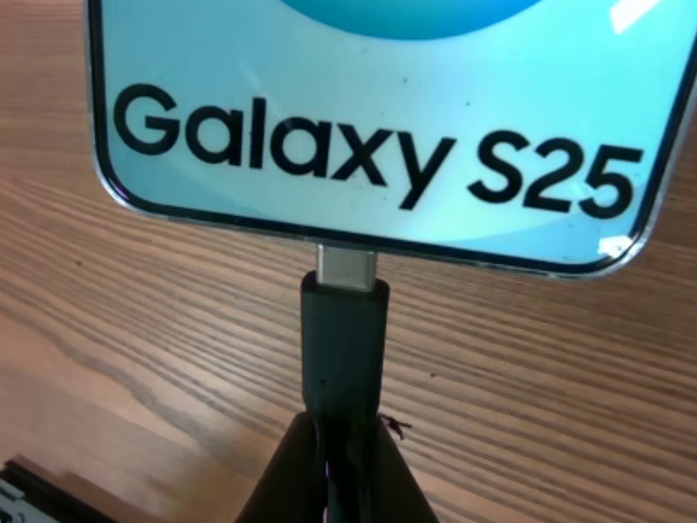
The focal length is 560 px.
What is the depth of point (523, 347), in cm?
26.2
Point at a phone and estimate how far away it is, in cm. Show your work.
Location: (404, 88)
Endpoints: (90, 100), (694, 100)
Size in pixels = 694 - 90 = 604 px
Physical size: about 6.7 cm
Distance = focal length * physical size / size in pixels = 560 * 6.7 / 604 = 6.2 cm
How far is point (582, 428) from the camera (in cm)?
25.4
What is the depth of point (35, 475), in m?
0.442
